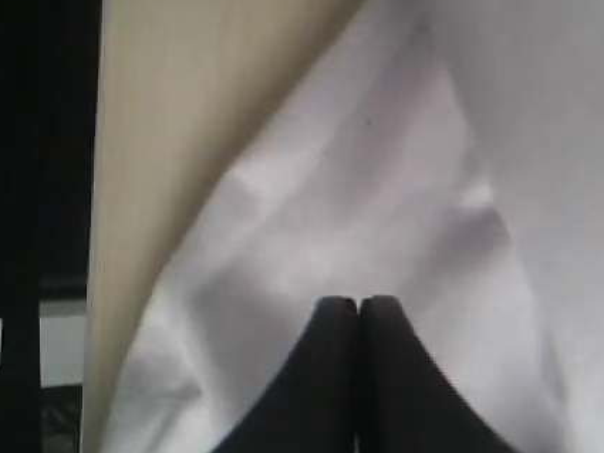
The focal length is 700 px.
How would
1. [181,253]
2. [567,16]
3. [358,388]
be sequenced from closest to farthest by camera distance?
[358,388] < [567,16] < [181,253]

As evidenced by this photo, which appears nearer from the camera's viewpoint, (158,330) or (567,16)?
(567,16)

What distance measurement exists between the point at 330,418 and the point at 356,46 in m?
0.098

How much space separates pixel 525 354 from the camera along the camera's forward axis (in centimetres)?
17.1

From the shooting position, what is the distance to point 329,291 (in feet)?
0.558

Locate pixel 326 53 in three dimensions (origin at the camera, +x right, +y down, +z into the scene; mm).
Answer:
(5, -40, 158)

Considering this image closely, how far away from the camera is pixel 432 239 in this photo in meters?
0.168

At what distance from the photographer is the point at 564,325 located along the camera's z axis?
6.50 inches

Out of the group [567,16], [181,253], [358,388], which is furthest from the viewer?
[181,253]

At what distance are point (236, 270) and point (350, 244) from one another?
2.7 cm

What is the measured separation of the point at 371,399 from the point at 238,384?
81mm

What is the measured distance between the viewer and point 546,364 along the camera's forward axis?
17.0 cm

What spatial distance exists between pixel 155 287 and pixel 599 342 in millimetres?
104

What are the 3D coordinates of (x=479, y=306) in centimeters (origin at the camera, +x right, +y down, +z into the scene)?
(4.3, 1.9, 16.9)

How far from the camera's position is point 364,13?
0.155 meters

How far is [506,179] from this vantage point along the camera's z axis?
0.165 m

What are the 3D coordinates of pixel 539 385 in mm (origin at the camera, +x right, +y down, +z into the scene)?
(57, 38, 171)

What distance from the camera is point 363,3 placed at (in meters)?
0.156

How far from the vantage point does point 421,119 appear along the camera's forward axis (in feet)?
0.541

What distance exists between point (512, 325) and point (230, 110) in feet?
0.279

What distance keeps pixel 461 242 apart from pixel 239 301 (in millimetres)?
55

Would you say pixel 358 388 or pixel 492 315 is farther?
pixel 492 315
